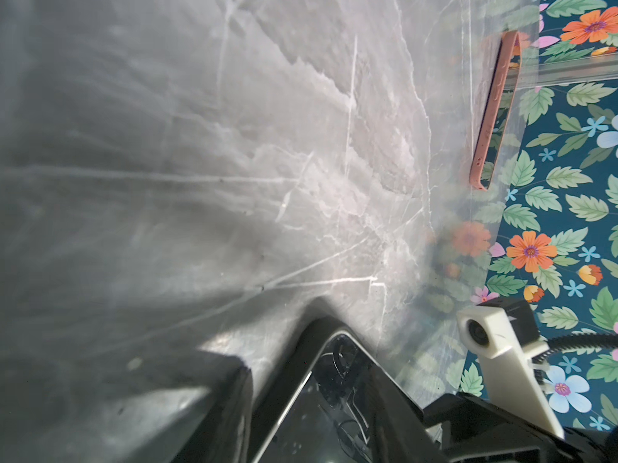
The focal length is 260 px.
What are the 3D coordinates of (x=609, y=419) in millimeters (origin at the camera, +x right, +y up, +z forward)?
(590, -344, 496)

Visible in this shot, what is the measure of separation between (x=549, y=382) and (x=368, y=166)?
74.0 cm

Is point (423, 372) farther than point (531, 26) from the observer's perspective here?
No

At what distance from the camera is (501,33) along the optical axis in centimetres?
26.2

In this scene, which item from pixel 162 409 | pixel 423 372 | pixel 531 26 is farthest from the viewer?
pixel 531 26

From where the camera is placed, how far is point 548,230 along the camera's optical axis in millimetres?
568

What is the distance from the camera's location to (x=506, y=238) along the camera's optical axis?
0.618 m

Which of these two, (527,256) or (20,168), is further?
(527,256)

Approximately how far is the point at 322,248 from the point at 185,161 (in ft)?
0.212

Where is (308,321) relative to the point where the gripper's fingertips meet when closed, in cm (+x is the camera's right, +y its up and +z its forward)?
(0.0, 1.4, 2.1)

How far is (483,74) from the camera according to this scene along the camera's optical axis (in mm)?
243

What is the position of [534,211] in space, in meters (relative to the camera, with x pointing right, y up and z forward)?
(0.516, 0.043, 0.585)

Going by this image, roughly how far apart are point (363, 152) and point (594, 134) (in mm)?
714

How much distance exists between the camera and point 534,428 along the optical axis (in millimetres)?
160

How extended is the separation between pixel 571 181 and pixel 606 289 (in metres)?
0.213

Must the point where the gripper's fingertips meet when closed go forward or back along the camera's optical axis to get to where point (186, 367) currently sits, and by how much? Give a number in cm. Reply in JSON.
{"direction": "back", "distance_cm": 1.9}

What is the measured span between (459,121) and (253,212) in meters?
0.217

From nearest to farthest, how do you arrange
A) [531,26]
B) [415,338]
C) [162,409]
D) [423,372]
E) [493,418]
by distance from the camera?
[162,409]
[493,418]
[415,338]
[423,372]
[531,26]

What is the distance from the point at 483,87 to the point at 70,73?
1.028ft

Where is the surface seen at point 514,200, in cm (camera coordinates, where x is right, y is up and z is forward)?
(49.0, 6.8, 61.0)

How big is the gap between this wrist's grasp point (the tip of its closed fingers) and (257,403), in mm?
23

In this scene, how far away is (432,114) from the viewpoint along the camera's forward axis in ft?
0.560

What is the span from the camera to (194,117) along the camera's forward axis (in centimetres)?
6.2

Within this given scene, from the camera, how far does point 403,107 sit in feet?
0.459

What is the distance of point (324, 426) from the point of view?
0.213ft

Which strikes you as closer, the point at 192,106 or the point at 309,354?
the point at 192,106

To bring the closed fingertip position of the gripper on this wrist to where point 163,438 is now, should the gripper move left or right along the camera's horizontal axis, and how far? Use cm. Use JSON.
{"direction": "left", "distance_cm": 4.2}
